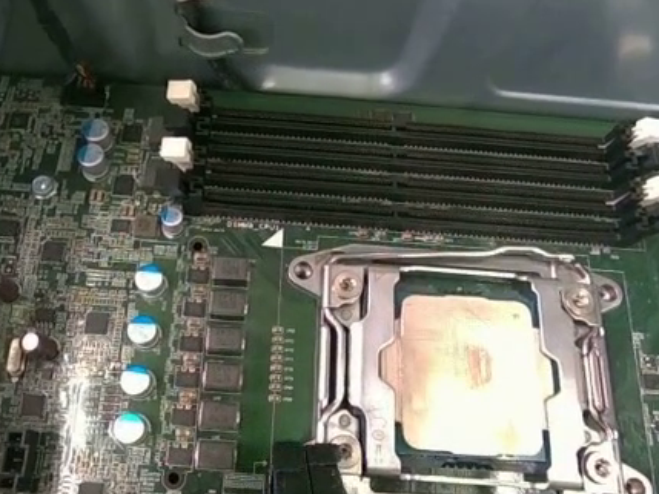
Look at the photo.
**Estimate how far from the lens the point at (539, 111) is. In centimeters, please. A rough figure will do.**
roughly 21 centimeters

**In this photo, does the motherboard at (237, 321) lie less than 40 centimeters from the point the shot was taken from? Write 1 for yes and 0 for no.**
1

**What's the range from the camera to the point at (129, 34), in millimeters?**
roughly 179 millimeters

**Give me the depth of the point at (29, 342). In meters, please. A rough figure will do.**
roughly 0.15 meters

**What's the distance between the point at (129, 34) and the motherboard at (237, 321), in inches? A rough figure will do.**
roughly 4 inches

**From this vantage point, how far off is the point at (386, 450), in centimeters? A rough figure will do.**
roughly 16 centimeters

